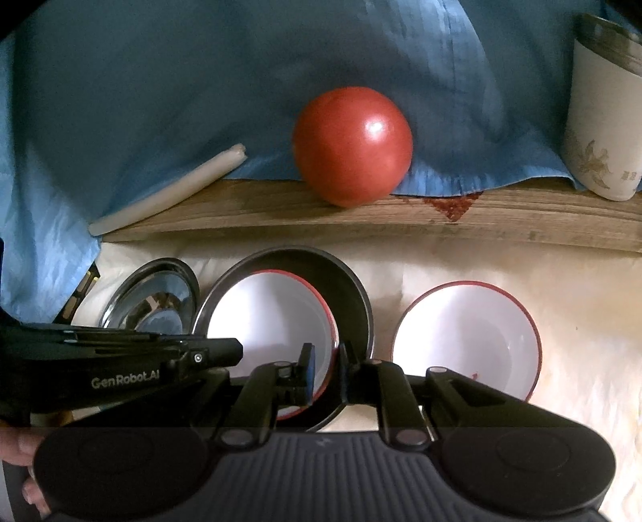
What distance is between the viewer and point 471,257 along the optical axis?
0.20m

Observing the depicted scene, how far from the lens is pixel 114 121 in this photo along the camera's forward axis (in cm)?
19.3

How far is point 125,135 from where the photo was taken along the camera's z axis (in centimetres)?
20.7

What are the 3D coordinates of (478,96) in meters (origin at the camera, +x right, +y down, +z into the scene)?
(0.099, -0.112, 0.143)

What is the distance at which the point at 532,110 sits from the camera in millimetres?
140

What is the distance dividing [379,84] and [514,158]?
95mm

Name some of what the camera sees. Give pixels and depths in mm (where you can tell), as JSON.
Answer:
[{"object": "wooden board", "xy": [361, 217], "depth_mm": 170}, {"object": "red tomato", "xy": [353, 145], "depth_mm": 134}, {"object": "steel plate", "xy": [353, 297]}, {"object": "white cup", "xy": [602, 121]}]

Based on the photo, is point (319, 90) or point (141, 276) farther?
point (141, 276)

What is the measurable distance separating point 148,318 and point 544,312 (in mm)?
339

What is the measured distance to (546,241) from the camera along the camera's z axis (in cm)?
13.5

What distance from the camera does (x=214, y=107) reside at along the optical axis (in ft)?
0.64

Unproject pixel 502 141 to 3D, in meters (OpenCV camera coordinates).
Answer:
(0.121, -0.088, 0.157)

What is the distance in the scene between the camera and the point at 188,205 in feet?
0.79

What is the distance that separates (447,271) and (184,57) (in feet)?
0.82

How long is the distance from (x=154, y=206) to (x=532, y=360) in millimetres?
320

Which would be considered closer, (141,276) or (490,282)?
(490,282)

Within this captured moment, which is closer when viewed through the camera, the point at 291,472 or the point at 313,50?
the point at 291,472

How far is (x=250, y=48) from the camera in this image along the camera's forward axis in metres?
0.14
